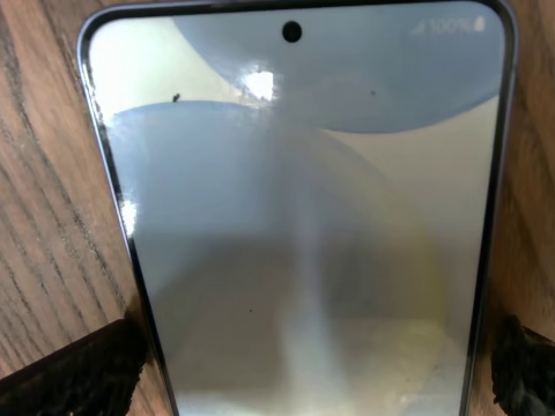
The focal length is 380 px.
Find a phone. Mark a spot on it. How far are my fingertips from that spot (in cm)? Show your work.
Where the fingertips would meet: at (318, 341), depth ≈ 9.5 cm
Phone: at (300, 119), depth ≈ 6.9 cm
Forward = object depth - fingertip depth = 6.9 - 9.5 = -2.6 cm
Right of the fingertips ≈ -0.3 cm
Down from the fingertips ≈ -5.0 cm
Total distance = sqrt(forward^2 + right^2 + down^2) = sqrt((-2.6)^2 + (-0.3)^2 + (-5.0)^2) = 5.6 cm
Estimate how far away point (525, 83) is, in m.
0.07
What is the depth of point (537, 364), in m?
0.08
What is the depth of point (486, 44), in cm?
6.4
